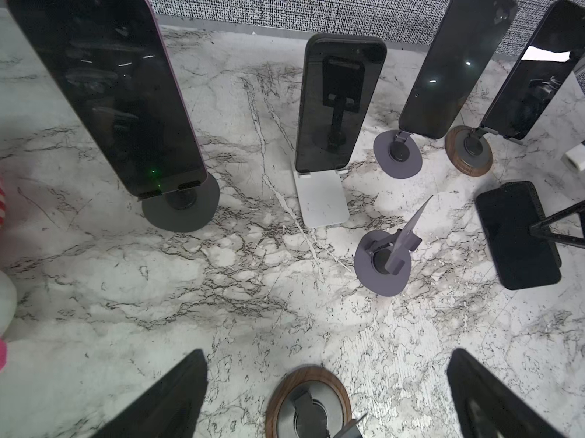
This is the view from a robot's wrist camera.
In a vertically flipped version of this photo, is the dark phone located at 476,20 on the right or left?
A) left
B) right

B

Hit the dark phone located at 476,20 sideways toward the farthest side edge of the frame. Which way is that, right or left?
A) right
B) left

B

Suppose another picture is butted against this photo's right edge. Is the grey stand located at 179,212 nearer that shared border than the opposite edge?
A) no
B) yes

A

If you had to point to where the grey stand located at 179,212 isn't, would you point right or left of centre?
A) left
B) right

B

